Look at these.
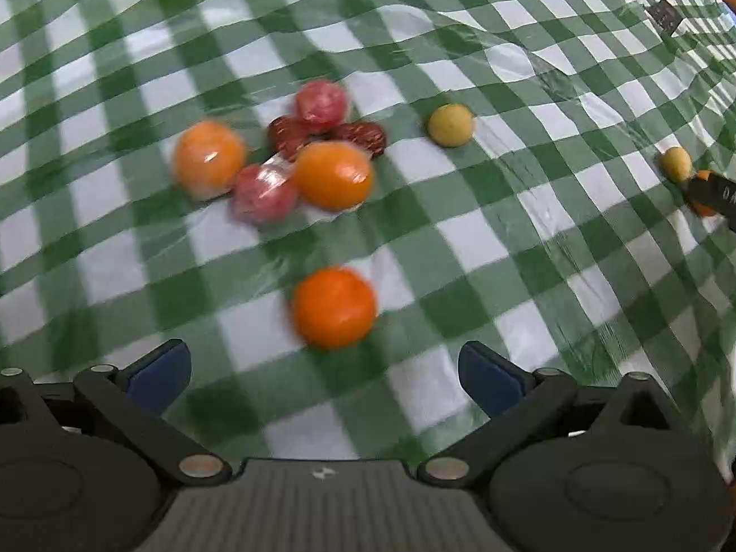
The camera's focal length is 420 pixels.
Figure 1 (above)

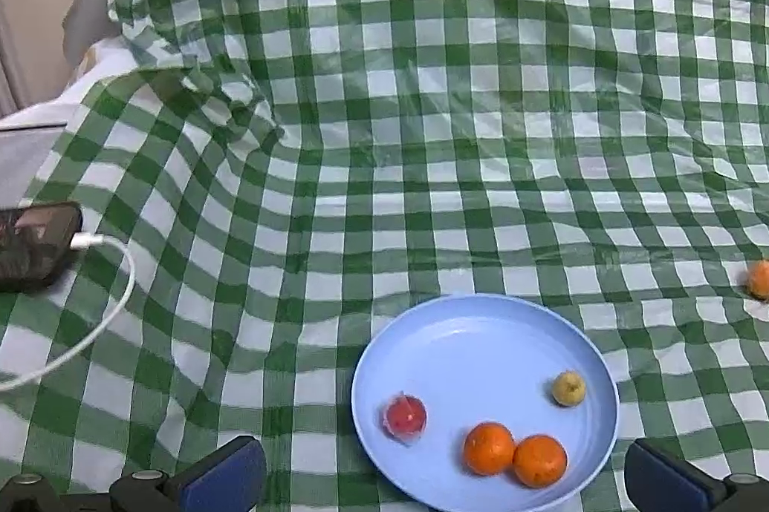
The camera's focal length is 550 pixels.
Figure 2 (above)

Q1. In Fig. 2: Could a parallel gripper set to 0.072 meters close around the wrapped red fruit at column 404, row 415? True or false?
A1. True

